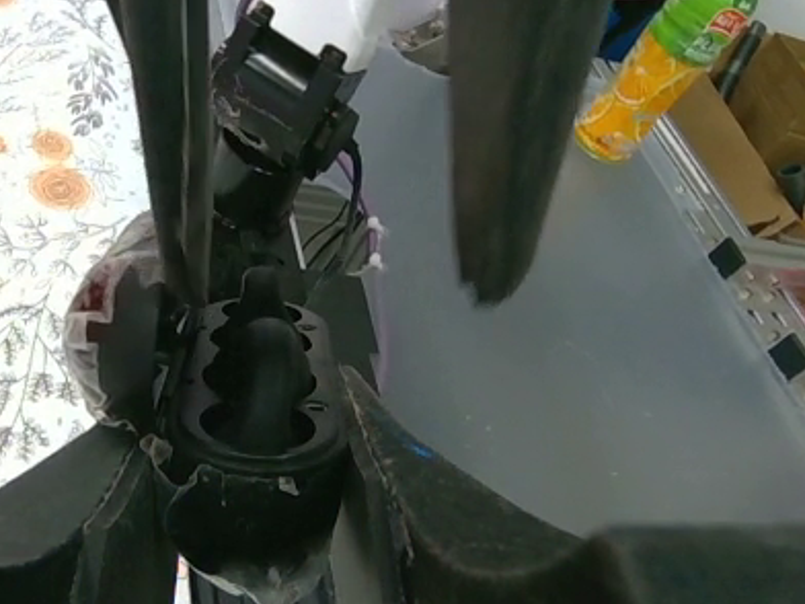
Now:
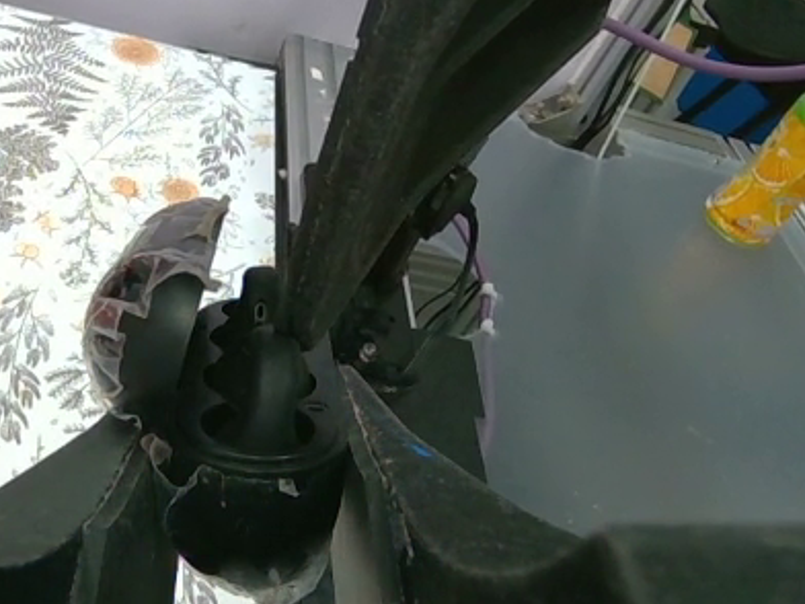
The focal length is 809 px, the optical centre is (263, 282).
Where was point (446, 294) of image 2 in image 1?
[330, 228]
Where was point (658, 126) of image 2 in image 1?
hidden
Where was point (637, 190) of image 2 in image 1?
hidden
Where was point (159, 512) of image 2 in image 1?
on the gripper
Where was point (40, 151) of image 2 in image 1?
out of view
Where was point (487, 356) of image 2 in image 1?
[377, 290]
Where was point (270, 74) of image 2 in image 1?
hidden
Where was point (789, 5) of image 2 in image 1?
out of view
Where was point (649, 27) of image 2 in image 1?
out of view
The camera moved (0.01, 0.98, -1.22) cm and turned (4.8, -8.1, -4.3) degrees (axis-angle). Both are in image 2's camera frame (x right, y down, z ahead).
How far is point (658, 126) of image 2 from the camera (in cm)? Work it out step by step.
Same point in image 1: hidden, so can't triangulate
Estimated depth ≈ 83.5 cm
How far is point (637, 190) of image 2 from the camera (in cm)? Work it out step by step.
Same point in image 1: hidden, so can't triangulate
Estimated depth ≈ 75.9 cm
